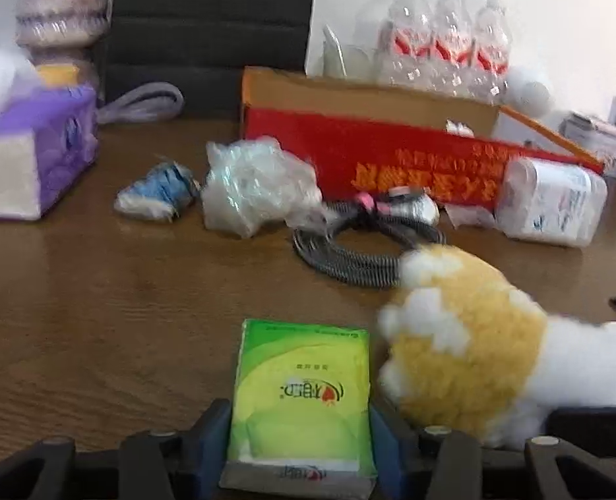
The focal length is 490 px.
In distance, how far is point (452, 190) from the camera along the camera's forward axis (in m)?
0.397

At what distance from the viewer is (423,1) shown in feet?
2.090

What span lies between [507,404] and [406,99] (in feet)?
1.617

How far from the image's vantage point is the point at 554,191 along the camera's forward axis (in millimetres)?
358

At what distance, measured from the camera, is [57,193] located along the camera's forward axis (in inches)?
13.15

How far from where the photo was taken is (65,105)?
1.106ft

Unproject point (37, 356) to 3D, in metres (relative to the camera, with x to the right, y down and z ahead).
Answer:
(-0.125, 0.047, 0.198)

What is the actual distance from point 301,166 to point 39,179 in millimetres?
180

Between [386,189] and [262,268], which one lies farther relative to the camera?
[386,189]

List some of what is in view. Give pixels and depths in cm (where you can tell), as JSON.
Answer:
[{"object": "coiled cable", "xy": [358, 251]}, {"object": "red cardboard box", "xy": [409, 145], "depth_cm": 37.5}, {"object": "green tissue pack", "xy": [305, 394], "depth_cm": 15.1}, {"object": "worktop", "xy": [40, 309], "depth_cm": 22.8}]

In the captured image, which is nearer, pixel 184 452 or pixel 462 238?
pixel 184 452

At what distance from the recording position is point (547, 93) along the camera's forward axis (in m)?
0.659

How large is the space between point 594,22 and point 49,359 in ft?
2.895

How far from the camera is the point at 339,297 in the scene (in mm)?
274

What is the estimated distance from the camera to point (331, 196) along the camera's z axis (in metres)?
0.393

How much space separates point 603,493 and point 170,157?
17.47 inches

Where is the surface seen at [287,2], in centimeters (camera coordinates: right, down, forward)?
(-2.5, -30.8, 55.5)
